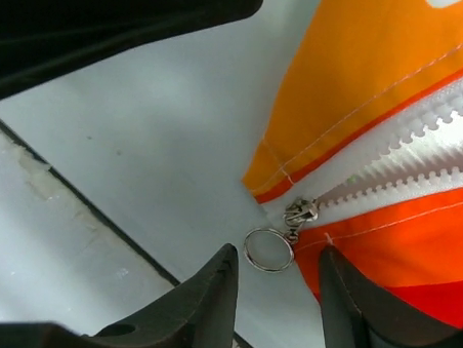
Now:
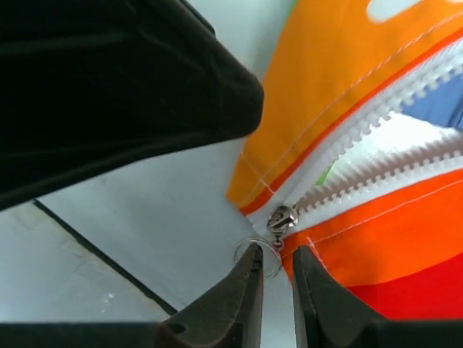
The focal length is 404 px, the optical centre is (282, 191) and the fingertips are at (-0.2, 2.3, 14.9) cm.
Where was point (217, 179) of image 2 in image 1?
[235, 162]
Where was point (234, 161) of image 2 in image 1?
[254, 147]
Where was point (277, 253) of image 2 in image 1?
[290, 246]
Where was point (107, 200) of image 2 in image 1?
[120, 171]
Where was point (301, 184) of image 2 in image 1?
[325, 179]
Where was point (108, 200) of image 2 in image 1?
[121, 171]
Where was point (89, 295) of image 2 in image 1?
[102, 269]
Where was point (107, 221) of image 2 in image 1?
[120, 196]
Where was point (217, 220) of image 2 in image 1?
[230, 204]
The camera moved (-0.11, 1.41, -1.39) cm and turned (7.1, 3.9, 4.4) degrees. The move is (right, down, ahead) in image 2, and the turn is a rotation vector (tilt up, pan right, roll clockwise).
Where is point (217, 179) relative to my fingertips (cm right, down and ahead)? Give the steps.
Same point in image 1: (235, 162)
Lens distortion: small
Corrected for the turn = (235, 162) rotated by (-7.1, -3.9, -4.4) degrees = (207, 217)
Shift in y = 217 - 179 = 38 px
Pixels from centre = 217 - 191 = 26 px
Depth = (focal length · move down - pixels from centre · move ahead) / shift = (404 · 1.41 - 26 · (-1.39)) / 38 = (569.64 - (-36.14)) / 38 = 605.78 / 38 = 15.9 cm
Right of the camera = (x - centre x) · depth / focal length = (217 - 282) · 15.9 / 404 = -2.6 cm
Down from the camera = (y - centre y) · depth / focal length = (179 - 191) · 15.9 / 404 = -0.5 cm
Offset = (right, down, depth) - fingertips = (-2.6, -0.5, 15.9) - (-0.2, 2.3, 14.9) = (-2.4, -2.8, 1.0) cm
Between the fingers? no
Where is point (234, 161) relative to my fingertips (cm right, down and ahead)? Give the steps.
Same point in image 1: (254, 147)
Lens distortion: small
Corrected for the turn = (254, 147) rotated by (-7.1, -3.9, -4.4) degrees = (225, 200)
Shift in y = 200 - 161 = 39 px
Pixels from centre = 200 - 191 = 9 px
Depth = (focal length · move down - pixels from centre · move ahead) / shift = (404 · 1.41 - 9 · (-1.39)) / 39 = (569.64 - (-12.51)) / 39 = 582.15 / 39 = 14.9 cm
Right of the camera = (x - centre x) · depth / focal length = (234 - 282) · 14.9 / 404 = -1.8 cm
Down from the camera = (y - centre y) · depth / focal length = (161 - 191) · 14.9 / 404 = -1.1 cm
Offset = (right, down, depth) - fingertips = (-1.8, -1.1, 14.9) - (-0.2, 2.3, 14.9) = (-1.6, -3.4, 0.0) cm
Between the fingers? no
